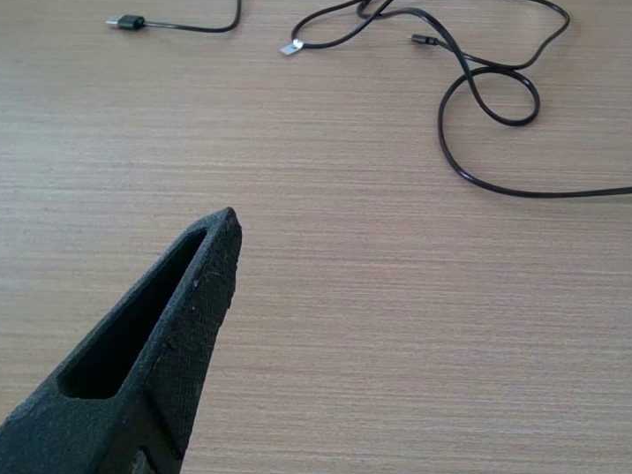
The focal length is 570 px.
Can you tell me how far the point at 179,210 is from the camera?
36.2 cm

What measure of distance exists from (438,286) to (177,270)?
221mm

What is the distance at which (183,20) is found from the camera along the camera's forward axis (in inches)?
19.18

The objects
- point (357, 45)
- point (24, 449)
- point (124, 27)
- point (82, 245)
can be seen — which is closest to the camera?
point (24, 449)

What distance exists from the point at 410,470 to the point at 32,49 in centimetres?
43.0

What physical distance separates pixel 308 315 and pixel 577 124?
22.1cm

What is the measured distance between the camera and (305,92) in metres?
0.42

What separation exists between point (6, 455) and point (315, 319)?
0.774 feet

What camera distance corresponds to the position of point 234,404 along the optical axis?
0.28 meters

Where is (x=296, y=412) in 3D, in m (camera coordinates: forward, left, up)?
(0.275, 0.008, -0.084)

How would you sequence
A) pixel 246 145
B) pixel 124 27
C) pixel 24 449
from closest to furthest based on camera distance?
pixel 24 449
pixel 246 145
pixel 124 27

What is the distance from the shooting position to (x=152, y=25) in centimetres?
48.6

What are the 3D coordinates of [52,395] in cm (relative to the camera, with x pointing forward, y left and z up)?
(7.9, 3.3, -2.0)

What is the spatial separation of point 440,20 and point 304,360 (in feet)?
1.00

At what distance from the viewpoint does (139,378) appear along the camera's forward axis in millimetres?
81

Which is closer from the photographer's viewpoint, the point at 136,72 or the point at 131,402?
the point at 131,402

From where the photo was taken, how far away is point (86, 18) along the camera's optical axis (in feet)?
1.65

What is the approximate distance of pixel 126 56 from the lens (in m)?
0.47

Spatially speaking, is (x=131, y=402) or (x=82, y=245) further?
(x=82, y=245)

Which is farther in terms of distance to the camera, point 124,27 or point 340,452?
point 124,27

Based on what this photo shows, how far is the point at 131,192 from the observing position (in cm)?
37.8

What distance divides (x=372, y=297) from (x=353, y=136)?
12.5cm

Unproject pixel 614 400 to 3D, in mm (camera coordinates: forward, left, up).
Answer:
(252, -143, -79)
